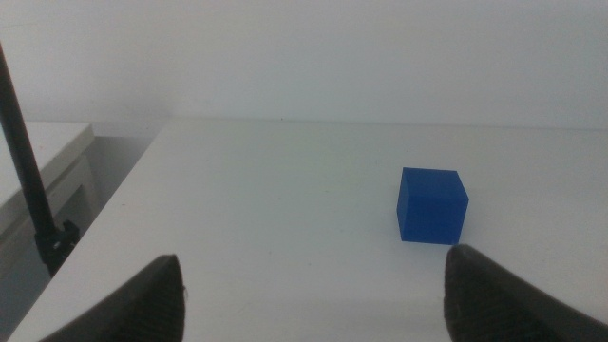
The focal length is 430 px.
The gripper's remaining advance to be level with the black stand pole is 27 cm.
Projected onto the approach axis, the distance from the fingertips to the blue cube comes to 23 cm.
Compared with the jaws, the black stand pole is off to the left.
